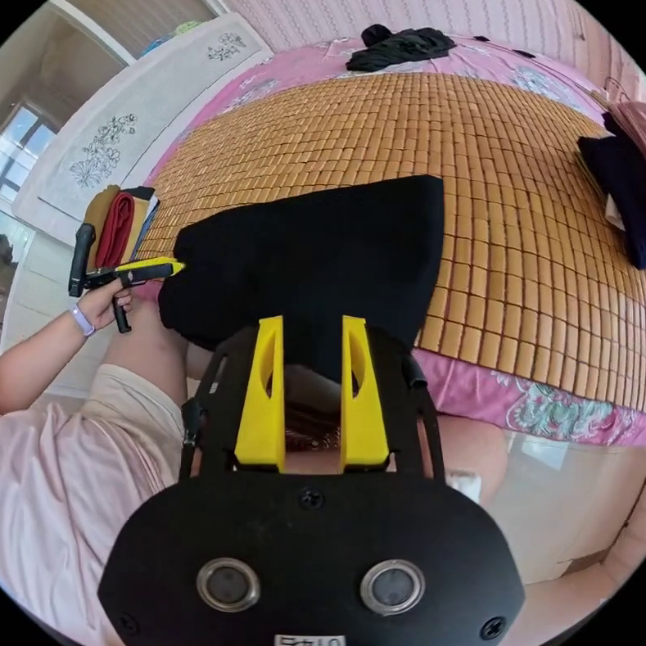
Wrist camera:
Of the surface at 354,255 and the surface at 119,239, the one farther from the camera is the surface at 119,239.
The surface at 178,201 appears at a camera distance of 25.2 inches.
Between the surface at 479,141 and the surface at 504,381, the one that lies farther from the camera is the surface at 479,141.
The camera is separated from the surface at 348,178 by 16.0 inches.
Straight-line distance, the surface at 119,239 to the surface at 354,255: 32.5 inches.
